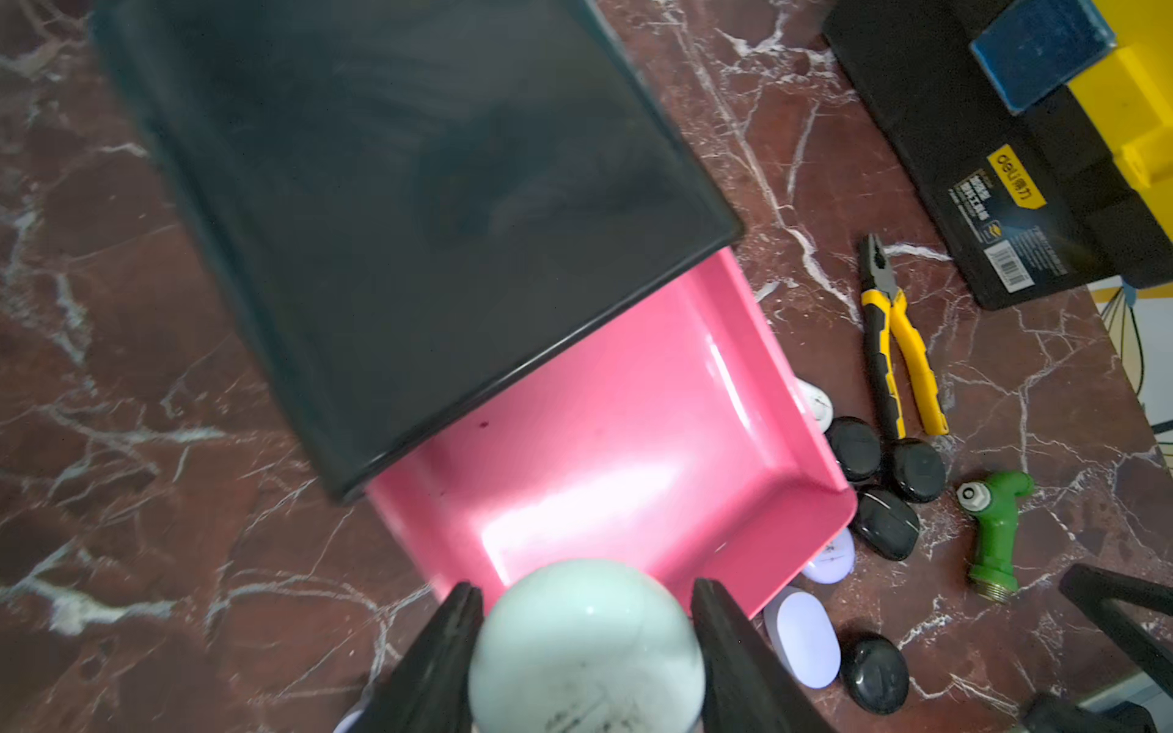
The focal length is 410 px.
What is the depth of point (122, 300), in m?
0.295
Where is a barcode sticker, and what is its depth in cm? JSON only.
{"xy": [1010, 266], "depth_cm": 36.2}
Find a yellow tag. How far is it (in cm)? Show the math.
Pixel: (1015, 185)
Edge pixels: (997, 150), (1035, 209)
Span in the image = sqrt((1035 - 997)^2 + (209 - 150)^2) = 70 px
Real span: about 5.4 cm
Depth = focal length * real span / span in the image = 410 * 5.4 / 70 = 31.6 cm
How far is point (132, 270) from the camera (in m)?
0.300
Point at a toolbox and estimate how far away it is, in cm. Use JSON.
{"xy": [919, 115], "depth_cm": 38.3}
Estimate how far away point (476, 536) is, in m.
0.181
